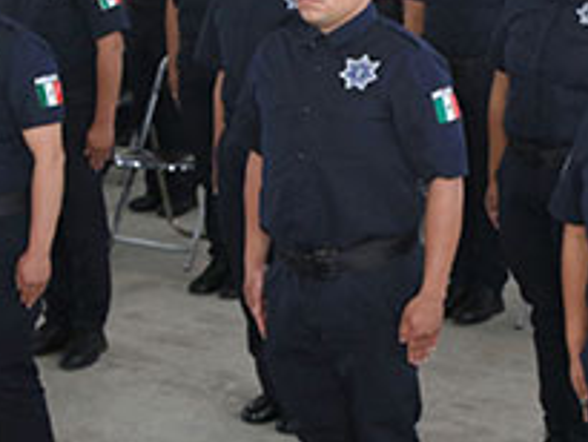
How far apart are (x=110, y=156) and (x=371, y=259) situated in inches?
115

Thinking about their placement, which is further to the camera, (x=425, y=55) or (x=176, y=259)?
(x=176, y=259)

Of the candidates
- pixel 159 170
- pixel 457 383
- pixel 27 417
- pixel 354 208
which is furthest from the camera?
pixel 159 170

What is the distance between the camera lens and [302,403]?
379 centimetres

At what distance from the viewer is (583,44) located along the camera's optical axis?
4.55m

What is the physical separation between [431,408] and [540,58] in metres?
1.55

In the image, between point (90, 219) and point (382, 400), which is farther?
point (90, 219)

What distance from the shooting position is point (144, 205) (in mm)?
8651

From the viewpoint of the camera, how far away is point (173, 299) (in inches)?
277

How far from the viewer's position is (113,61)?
611cm

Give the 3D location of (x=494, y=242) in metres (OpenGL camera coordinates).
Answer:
(0.88, -0.09, -6.62)

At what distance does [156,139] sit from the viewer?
28.8 ft

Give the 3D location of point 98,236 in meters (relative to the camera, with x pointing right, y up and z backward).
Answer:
(-0.80, -0.06, -6.33)

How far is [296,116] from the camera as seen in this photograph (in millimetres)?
3699

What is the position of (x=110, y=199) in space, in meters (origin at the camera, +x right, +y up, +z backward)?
(-1.06, 0.13, -8.91)

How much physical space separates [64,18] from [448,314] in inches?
81.9

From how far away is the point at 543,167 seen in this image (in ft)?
15.2

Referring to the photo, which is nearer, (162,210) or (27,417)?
(27,417)

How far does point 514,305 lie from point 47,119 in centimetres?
314

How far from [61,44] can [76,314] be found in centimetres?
110

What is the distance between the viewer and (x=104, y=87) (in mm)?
6129

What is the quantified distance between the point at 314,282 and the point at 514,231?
123 cm

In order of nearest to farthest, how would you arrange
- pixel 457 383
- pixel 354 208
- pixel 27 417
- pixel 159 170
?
pixel 354 208, pixel 27 417, pixel 457 383, pixel 159 170
